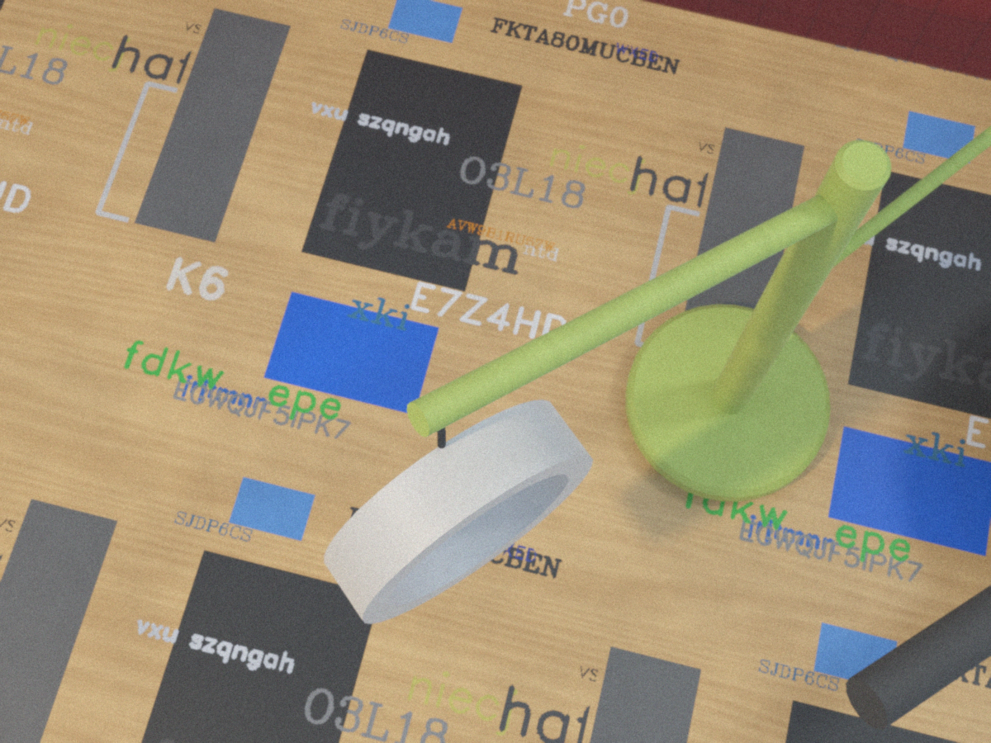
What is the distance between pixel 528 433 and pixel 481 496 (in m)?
0.029

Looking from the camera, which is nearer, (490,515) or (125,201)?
(490,515)

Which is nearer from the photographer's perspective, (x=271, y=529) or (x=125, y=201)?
(x=271, y=529)

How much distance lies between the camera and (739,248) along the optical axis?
471 mm

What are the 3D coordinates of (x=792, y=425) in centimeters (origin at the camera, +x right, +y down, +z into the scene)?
(14.5, 2.6, 69.8)

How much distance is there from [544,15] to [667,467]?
0.269 meters

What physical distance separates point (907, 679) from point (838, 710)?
0.471 ft

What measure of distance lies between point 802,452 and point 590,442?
0.103 metres

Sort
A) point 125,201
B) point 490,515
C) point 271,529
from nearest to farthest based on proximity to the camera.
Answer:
point 490,515 < point 271,529 < point 125,201

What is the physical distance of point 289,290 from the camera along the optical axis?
2.392 feet

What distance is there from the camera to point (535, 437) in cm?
46.7

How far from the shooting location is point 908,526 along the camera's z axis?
69.7 cm

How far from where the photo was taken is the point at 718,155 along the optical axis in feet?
2.503

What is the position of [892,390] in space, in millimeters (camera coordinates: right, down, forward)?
(201, 10, 721)

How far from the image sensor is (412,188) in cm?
75.1

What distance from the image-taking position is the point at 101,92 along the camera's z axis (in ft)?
2.508

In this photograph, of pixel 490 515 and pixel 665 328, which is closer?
pixel 490 515

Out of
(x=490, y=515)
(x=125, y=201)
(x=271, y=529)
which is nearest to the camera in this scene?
(x=490, y=515)

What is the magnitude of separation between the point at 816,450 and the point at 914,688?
0.184m

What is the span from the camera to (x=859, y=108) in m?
0.775

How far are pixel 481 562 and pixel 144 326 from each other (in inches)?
10.69

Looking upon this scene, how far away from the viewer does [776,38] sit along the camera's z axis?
2.588 ft

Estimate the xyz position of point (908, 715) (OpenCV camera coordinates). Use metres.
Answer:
(0.193, 0.161, 0.666)
